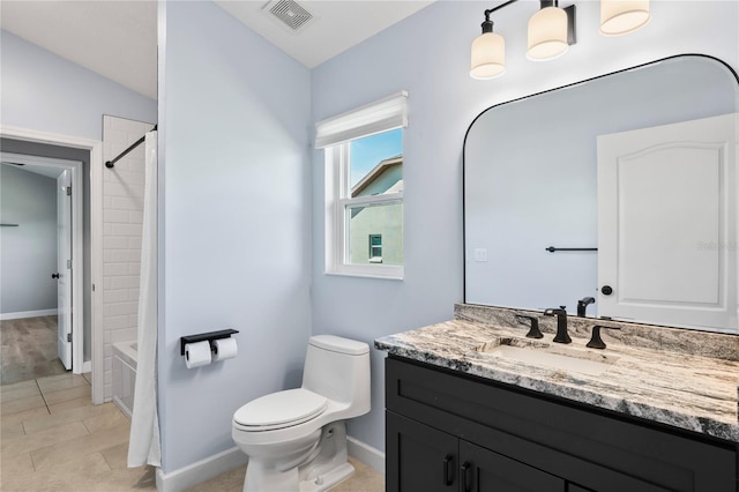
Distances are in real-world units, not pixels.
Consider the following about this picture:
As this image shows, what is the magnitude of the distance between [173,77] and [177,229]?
2.56 ft

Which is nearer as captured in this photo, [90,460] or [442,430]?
[442,430]

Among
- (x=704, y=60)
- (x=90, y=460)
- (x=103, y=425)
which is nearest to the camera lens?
(x=704, y=60)

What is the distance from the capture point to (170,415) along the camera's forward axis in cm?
202

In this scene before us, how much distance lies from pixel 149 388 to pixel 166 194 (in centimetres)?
103

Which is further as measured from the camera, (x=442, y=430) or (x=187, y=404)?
(x=187, y=404)

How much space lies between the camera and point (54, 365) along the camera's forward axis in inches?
158

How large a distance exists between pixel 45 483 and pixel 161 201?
160 cm

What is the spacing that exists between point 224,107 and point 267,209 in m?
0.63

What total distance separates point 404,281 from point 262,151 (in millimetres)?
1185

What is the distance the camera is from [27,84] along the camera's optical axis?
279cm

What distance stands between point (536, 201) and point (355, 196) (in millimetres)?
1217

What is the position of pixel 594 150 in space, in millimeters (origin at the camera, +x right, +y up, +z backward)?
(838, 355, -1468)

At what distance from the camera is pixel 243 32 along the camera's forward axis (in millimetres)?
2348

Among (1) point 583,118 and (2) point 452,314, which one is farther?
(2) point 452,314

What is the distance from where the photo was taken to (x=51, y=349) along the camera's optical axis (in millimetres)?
4613

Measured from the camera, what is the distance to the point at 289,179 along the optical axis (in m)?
2.57

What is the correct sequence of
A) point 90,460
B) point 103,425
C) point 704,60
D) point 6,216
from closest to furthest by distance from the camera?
point 704,60
point 90,460
point 103,425
point 6,216

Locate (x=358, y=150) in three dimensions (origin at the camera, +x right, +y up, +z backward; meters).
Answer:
(-0.07, 0.62, -2.55)

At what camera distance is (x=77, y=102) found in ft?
9.82

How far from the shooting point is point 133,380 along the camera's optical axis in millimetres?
2727

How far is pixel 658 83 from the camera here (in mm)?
1322

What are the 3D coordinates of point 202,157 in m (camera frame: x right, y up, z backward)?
(-0.91, 0.48, -2.15)
